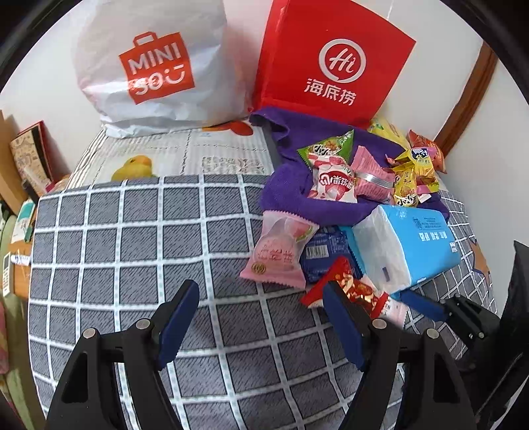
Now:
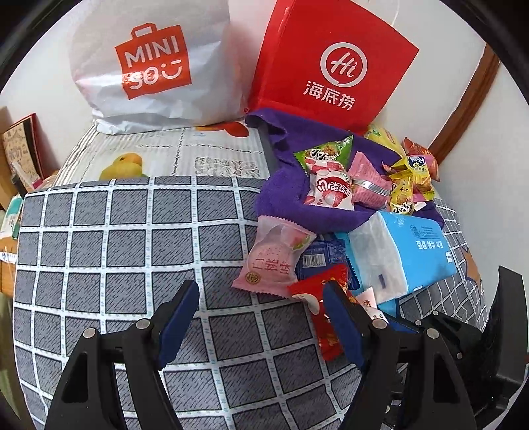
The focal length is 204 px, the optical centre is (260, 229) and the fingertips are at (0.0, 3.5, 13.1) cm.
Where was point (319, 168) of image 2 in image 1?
[322, 163]
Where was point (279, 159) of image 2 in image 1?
[282, 156]
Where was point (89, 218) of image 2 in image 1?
[103, 217]
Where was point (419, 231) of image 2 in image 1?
[421, 222]
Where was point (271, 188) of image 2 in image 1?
[275, 184]
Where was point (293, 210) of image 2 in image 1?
[296, 204]
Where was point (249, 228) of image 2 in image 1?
[255, 222]
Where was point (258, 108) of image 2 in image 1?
[261, 108]
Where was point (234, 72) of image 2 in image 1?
[236, 73]
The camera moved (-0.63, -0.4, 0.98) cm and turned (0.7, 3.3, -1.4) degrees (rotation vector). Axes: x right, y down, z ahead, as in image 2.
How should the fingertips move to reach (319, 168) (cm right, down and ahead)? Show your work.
Same point in image 1: (322, 163)
Lens distortion: small
With the camera's turn undone = (322, 163) rotated by (-0.7, -3.3, 1.4) degrees = (311, 168)
Shift in x = 311 − 319 = -8 px, too small to triangulate
Estimated depth ≈ 22.0 cm
Right of the camera ≈ 6.8 cm
Down from the camera ≈ -7.0 cm
Offset = (right, down, depth) − fingertips = (6.8, -7.0, 22.0) − (0.0, 3.5, 13.1) = (6.8, -10.5, 8.9) cm
Between the fingers? no
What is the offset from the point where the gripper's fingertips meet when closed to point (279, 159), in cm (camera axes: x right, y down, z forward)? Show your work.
Same point in image 1: (282, 156)
Lens distortion: small
With the camera's turn undone = (282, 156) rotated by (-0.7, -3.3, 1.4) degrees = (272, 160)
Shift in x = 272 − 279 = -7 px, too small to triangulate
Estimated depth ≈ 24.8 cm
Right of the camera ≈ 2.4 cm
Down from the camera ≈ -8.9 cm
Offset = (right, down, depth) − fingertips = (2.4, -8.9, 24.8) − (0.0, 3.5, 13.1) = (2.4, -12.4, 11.7) cm
Between the fingers? no
